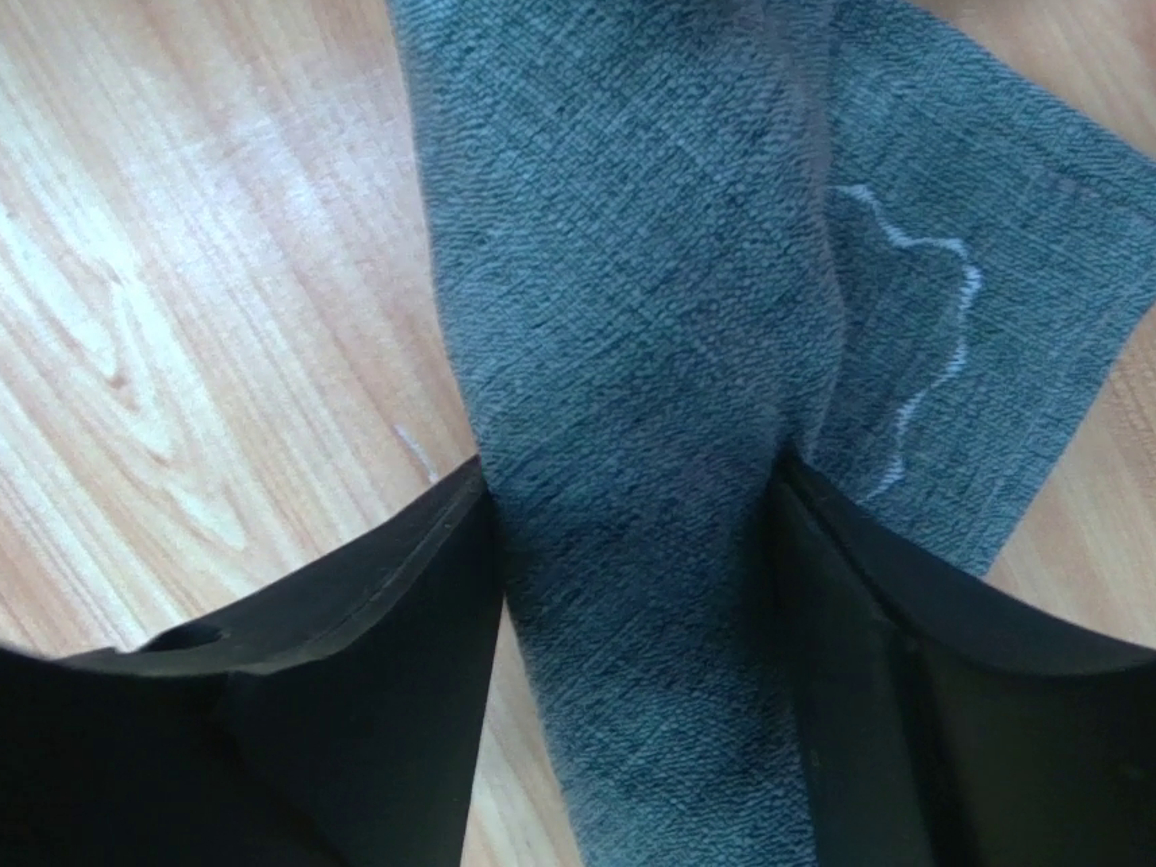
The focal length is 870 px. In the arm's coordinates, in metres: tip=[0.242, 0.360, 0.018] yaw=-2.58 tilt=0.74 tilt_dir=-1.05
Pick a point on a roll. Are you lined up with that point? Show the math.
Roll: at (642, 242)
Going straight down, the gripper lands at: (639, 478)
Offset right in the image ≈ 0.000 m
Offset up in the image ≈ 0.040 m
Image right, in the arm's axes = (cos(yaw), sin(yaw)) = (cos(-2.58), sin(-2.58)) = (-0.846, -0.533)
Image up, in the arm's axes = (-sin(yaw), cos(yaw)) = (0.533, -0.846)
Move = offset right × image right + offset up × image up = 0.000 × (-0.846, -0.533) + 0.040 × (0.533, -0.846) = (0.021, -0.034) m
Target = tip + move = (0.242, 0.360) + (0.021, -0.034) = (0.263, 0.326) m
Distance to move = √(0.021² + (-0.034)²) = 0.040 m
Lined up (within 0.02 m)? 0.040 ≥ 0.02, so no
